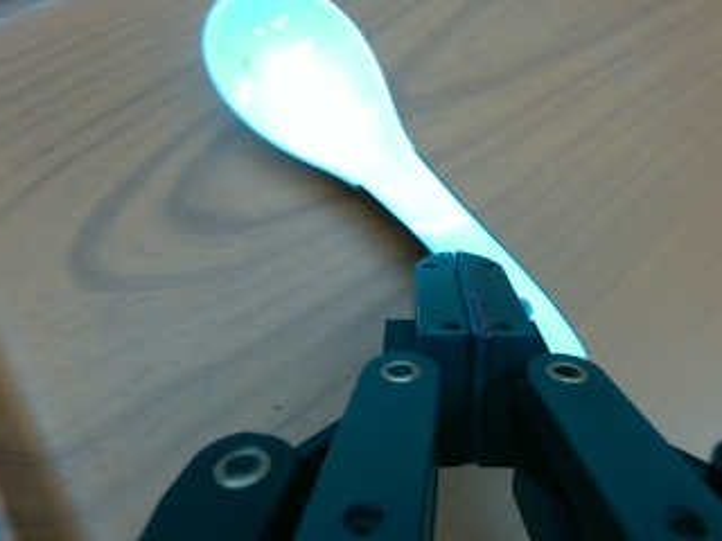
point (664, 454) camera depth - 5.2 cm
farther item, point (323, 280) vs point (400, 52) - point (400, 52)
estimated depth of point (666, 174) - 13.4 cm
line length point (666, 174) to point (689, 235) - 2.1 cm
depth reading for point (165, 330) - 12.1 cm
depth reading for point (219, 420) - 11.1 cm
